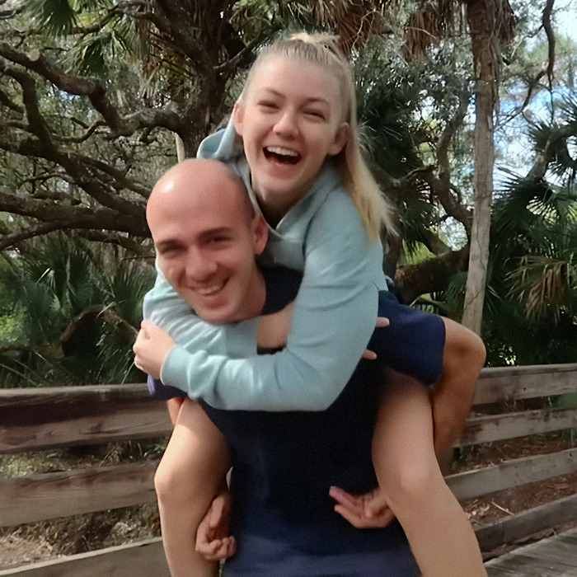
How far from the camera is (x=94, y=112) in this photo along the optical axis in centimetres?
897

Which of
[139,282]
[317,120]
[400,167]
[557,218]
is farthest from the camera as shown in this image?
[400,167]

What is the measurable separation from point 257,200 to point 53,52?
8.63 metres

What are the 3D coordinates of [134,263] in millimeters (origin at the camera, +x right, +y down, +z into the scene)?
(-1353, -221, 5574)

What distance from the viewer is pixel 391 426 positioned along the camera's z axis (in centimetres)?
99

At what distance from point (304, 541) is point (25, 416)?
909 millimetres

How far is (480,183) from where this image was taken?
550 centimetres

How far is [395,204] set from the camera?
633cm

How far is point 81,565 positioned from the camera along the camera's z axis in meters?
1.71

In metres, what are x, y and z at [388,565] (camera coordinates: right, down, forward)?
(0.16, 0.44, 1.01)

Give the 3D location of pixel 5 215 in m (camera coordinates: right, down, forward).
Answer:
(-4.19, -1.08, 9.38)

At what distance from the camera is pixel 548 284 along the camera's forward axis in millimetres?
5367

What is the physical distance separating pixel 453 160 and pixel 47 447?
9.28m

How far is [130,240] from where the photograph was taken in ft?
21.9

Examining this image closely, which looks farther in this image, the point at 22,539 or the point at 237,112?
the point at 22,539

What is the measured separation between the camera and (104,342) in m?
5.07

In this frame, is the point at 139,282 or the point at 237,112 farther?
the point at 139,282

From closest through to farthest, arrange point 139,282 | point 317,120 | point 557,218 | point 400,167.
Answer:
point 317,120
point 139,282
point 557,218
point 400,167

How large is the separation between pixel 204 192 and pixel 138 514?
5.78 metres

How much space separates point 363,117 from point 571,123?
2105 mm

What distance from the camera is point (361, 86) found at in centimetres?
637

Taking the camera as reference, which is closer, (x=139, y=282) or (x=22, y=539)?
(x=139, y=282)

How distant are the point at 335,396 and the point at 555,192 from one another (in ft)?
18.8
